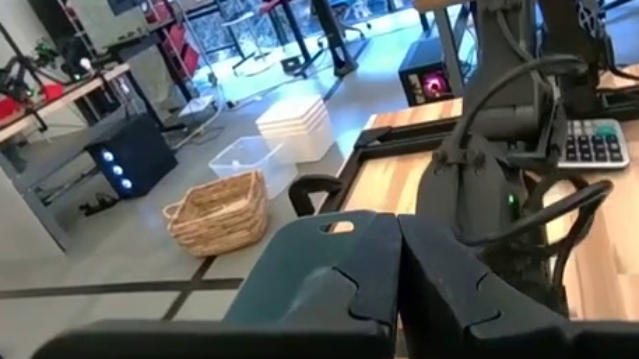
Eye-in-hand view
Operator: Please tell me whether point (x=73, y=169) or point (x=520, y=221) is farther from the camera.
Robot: point (x=73, y=169)
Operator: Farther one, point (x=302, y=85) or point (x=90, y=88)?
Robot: point (x=302, y=85)
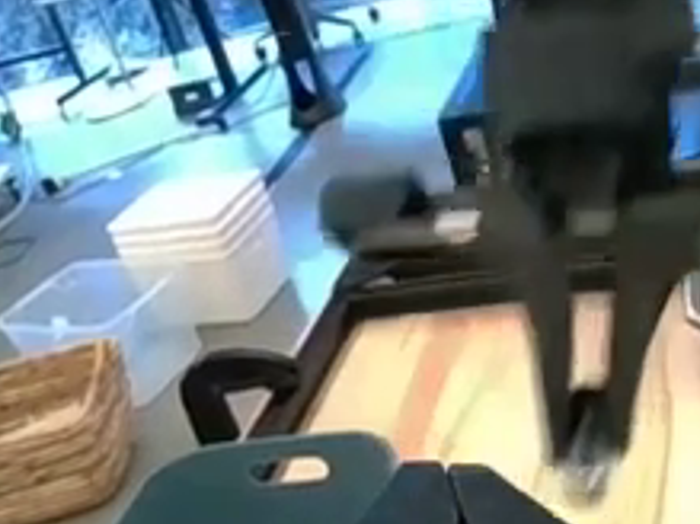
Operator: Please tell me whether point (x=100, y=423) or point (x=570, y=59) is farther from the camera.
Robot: point (x=100, y=423)
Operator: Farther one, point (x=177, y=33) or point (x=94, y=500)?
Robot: point (x=177, y=33)
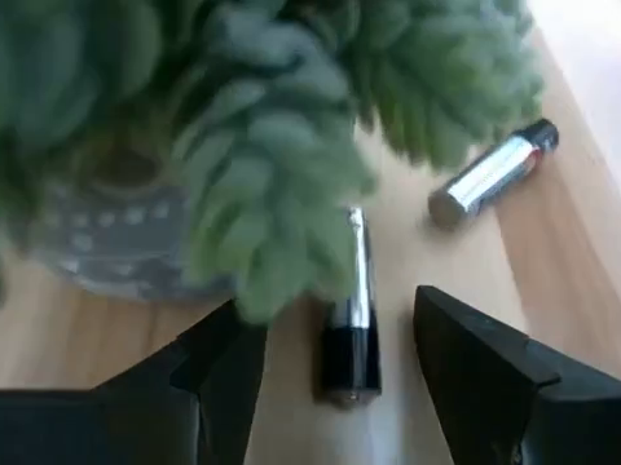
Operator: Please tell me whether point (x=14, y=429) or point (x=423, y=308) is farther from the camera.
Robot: point (x=423, y=308)
